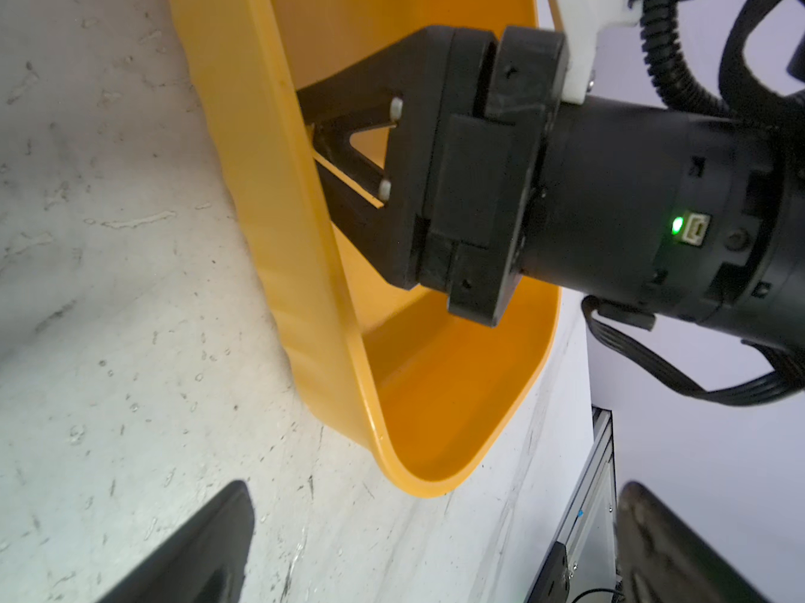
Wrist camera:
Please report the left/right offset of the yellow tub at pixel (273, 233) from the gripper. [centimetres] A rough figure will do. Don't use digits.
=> left five centimetres
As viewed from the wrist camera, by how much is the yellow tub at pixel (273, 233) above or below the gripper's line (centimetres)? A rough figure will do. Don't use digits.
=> up four centimetres
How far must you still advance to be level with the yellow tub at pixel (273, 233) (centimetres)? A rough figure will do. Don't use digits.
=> six centimetres
